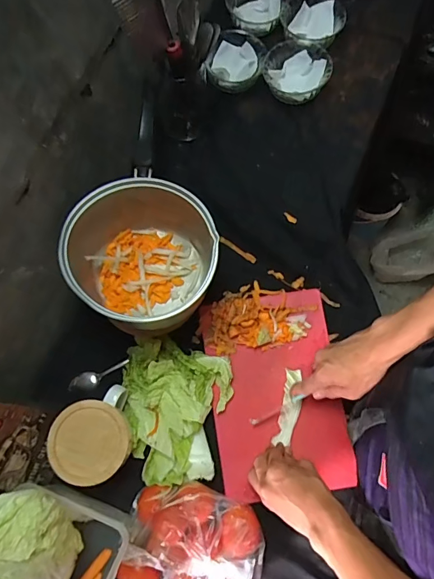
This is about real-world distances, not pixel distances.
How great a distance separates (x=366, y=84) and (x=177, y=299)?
488mm

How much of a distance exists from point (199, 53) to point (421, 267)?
973 mm

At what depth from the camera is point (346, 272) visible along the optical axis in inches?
25.64

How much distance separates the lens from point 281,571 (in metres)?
0.534

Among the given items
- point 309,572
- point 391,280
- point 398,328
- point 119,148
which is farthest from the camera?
point 391,280

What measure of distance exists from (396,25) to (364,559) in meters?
0.928

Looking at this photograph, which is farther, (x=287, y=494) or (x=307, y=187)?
(x=307, y=187)

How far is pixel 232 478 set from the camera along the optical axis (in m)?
0.567

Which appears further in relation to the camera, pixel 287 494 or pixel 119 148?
pixel 119 148

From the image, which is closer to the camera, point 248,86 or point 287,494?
point 287,494

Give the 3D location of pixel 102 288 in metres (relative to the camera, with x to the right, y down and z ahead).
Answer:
(-0.165, -0.002, 0.601)

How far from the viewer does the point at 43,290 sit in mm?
561

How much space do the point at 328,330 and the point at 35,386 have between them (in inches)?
18.56

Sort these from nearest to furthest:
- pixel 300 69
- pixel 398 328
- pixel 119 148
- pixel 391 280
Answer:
pixel 398 328 < pixel 119 148 < pixel 300 69 < pixel 391 280

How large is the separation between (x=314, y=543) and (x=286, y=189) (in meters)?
0.484

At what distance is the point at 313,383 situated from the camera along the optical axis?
0.530m

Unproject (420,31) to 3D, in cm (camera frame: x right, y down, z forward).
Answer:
(42.4, -53.7, 86.4)

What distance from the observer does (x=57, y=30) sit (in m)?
0.421

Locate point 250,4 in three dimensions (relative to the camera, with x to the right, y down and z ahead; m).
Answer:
(0.060, -0.516, 0.752)

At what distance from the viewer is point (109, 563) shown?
54.5cm

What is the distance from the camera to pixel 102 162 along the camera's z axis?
0.607m

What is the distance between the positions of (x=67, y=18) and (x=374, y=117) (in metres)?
0.497

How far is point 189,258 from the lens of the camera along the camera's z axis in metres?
0.622
